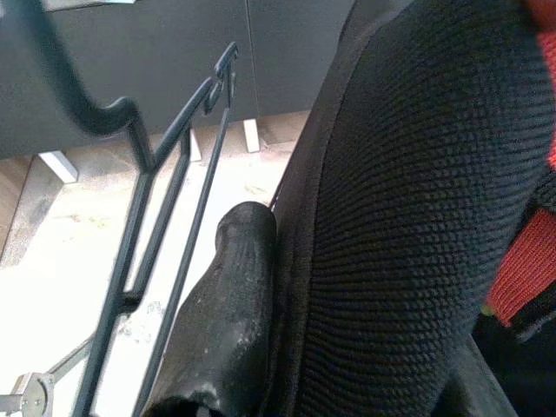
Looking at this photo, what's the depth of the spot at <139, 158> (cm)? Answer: 12.1 centimetres
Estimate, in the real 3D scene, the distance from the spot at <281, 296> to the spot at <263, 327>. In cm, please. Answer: 1.1 centimetres
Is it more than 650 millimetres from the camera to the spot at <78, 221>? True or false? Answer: true
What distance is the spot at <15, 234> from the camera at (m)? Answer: 0.964 metres
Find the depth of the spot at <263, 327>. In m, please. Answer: 0.060 metres
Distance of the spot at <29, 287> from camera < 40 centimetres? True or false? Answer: false
